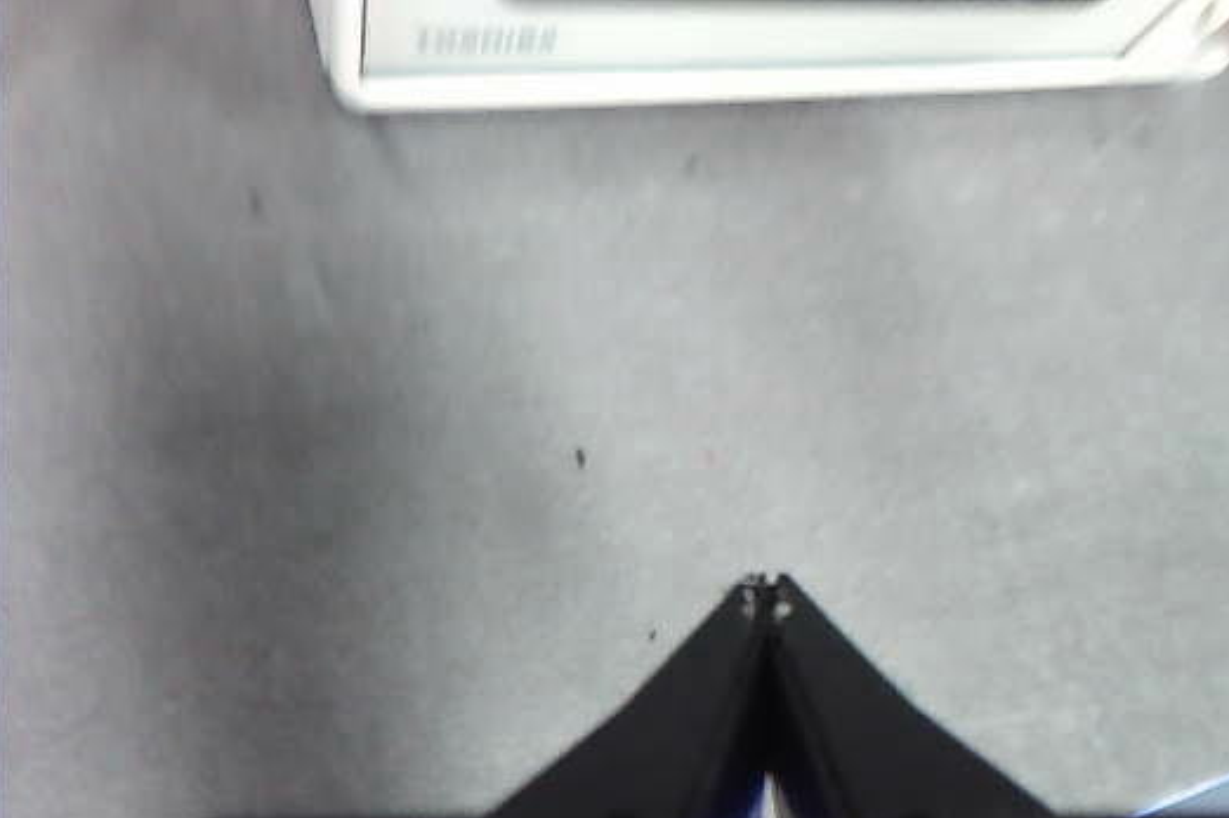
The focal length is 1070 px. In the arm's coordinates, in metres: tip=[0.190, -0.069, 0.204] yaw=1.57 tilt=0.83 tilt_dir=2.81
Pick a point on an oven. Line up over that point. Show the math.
Oven: at (796, 38)
Where the gripper would land: (531, 777)
Gap right in the image ≈ 0.061 m
Gap up in the image ≈ 0.227 m
Image right, in the arm's axes = (cos(yaw), sin(yaw)) = (cos(1.57), sin(1.57)) = (0.001, 1.000)
Image up, in the arm's axes = (-sin(yaw), cos(yaw)) = (-1.000, 0.001)
Move = gap right · image right + gap up · image up = 0.061 · (0.001, 1.000) + 0.227 · (-1.000, 0.001) = (-0.227, 0.061) m
Target = tip + move = (0.190, -0.069) + (-0.227, 0.061) = (-0.037, -0.008) m
Length of the move = √((-0.227)² + 0.061²) = 0.235 m
Lined up already (within 0.02 m)? 0.235 ≥ 0.02, so no
